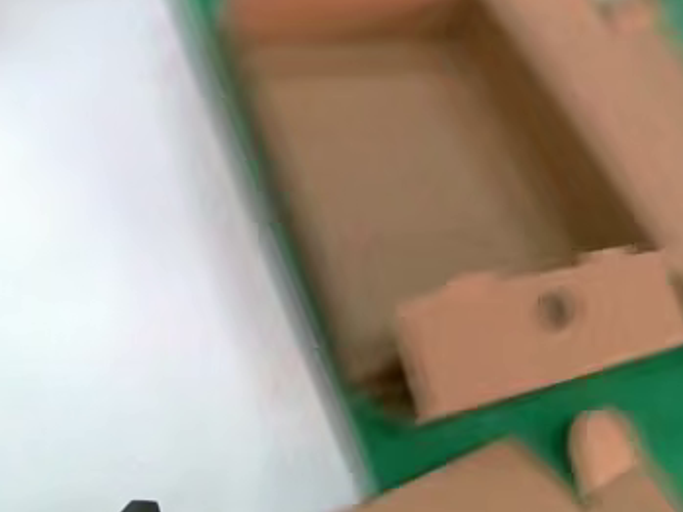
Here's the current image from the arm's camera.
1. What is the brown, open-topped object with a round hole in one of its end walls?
It is an open cardboard box.
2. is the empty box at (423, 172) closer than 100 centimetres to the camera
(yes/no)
yes
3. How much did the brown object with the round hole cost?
I can't tell its price from the photo.
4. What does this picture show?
A blurry close-up shows an open, empty brown cardboard box on a green surface, with a large white area to the left and more brown pieces near the edges.
